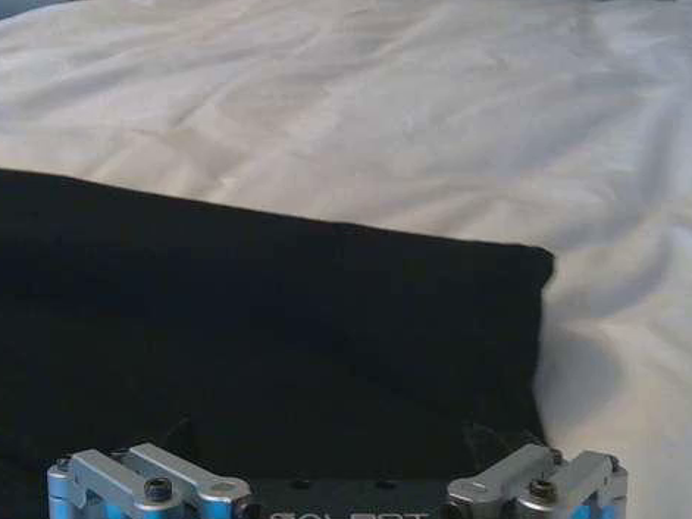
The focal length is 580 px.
1. What distance separates the T-shirt @ (178, 310) from the camera?
1. 8.9cm
2. 24.6cm
3. 14.8cm
2.
2. Point (453, 272) nearer to the lens than point (647, 193)?
1. Yes
2. No
1.
3. Which sits further from the lens, point (676, 115) or point (150, 138)?
1. point (676, 115)
2. point (150, 138)
1.
